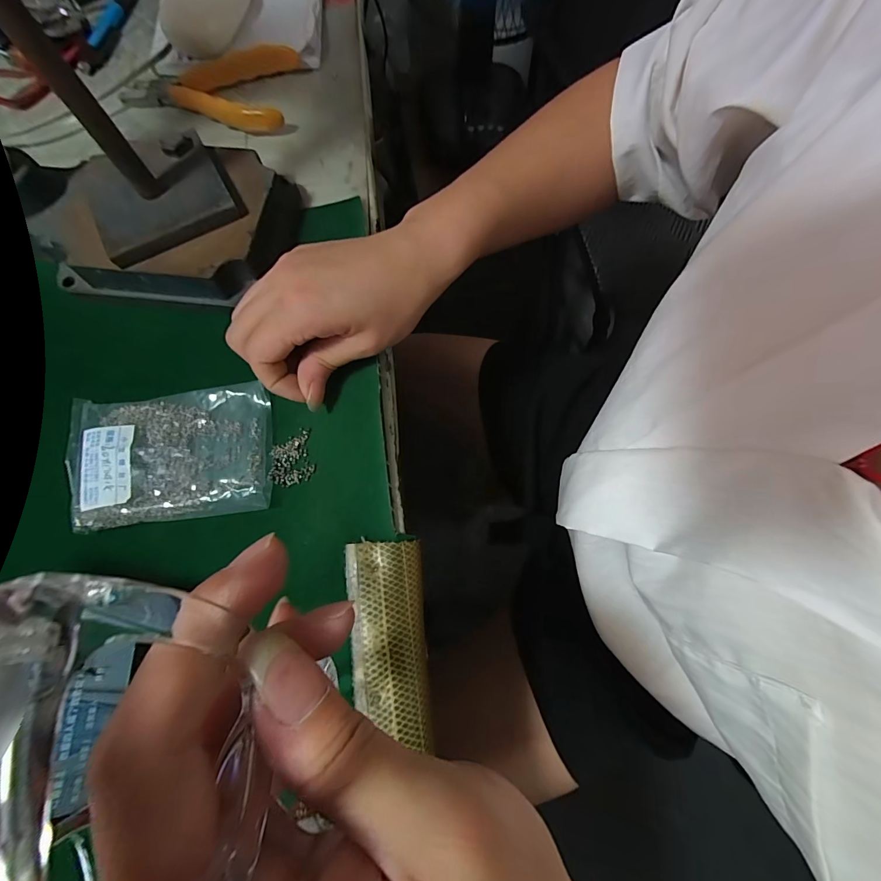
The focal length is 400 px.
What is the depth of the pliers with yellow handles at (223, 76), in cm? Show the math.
Opposite edges: (121, 96), (280, 132)
Physical size ≈ 13.3 cm
Size in pixels = √((280 - 121)² + (132 - 96)²) = 163 px
Distance = focal length · physical size / size in pixels = 400 · 13.3 / 163 = 32.6 cm
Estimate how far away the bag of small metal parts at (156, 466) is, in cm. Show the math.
Opposite edges: (65, 468), (271, 446)
Physical size ≈ 12.2 cm
Size in pixels = √((271 - 65)² + (468 - 446)²) = 207 px
Distance = focal length · physical size / size in pixels = 400 · 12.2 / 207 = 23.6 cm
